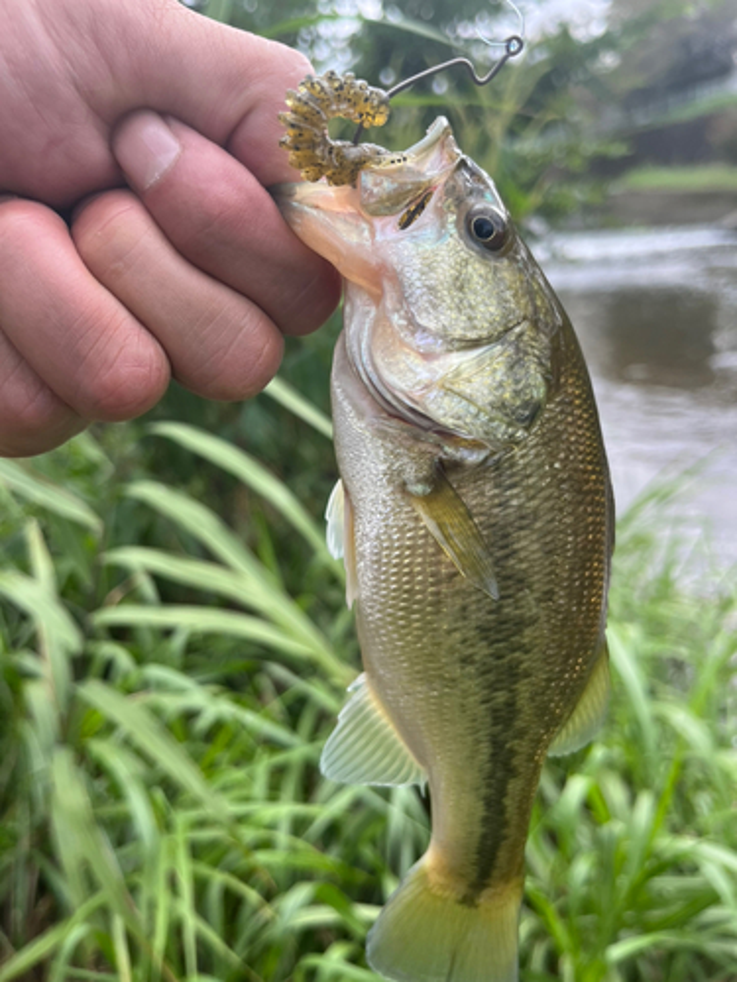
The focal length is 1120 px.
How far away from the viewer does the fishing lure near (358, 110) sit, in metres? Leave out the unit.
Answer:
0.249
